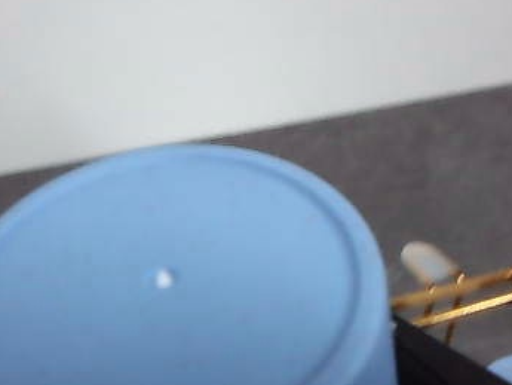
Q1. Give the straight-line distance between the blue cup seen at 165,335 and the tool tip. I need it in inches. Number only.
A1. 2.0

